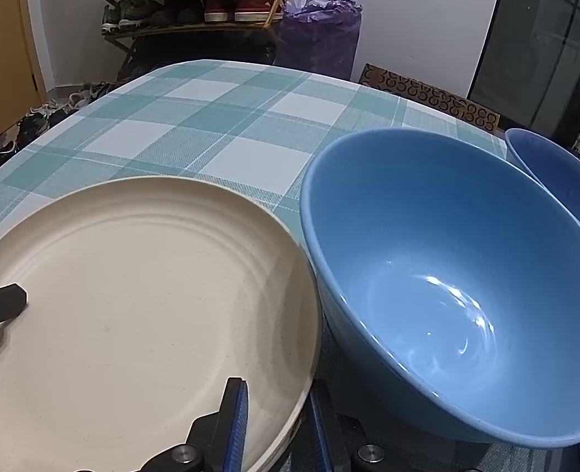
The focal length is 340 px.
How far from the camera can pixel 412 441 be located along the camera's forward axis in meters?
0.137

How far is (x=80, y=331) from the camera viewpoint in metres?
0.146

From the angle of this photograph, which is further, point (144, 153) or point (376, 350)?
point (144, 153)

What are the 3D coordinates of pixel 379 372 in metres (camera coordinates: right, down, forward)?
(0.025, 0.037, 0.087)

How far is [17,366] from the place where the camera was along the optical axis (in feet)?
0.413

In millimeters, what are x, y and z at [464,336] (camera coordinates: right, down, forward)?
(103, 54, 173)

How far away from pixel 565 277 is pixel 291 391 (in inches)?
6.43

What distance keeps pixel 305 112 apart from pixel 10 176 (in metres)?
0.343

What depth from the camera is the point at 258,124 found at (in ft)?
1.155

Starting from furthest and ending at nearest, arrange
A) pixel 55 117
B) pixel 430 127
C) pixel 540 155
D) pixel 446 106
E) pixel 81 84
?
1. pixel 81 84
2. pixel 55 117
3. pixel 446 106
4. pixel 430 127
5. pixel 540 155

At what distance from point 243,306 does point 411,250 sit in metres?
0.109

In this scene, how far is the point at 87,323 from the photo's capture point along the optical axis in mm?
149

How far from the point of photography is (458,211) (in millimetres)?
191

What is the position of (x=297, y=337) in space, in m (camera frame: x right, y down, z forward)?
(0.003, 0.041, 0.135)

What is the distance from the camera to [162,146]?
309 mm

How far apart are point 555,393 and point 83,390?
220 mm

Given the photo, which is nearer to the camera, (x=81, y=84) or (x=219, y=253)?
(x=219, y=253)

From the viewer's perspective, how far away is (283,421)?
0.355 ft

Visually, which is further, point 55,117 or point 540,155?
point 55,117

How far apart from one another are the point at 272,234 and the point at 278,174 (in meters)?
0.122

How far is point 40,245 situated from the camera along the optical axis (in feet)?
0.569

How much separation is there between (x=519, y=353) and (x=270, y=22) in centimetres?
105.6

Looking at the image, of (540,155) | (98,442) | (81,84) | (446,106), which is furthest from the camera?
(81,84)
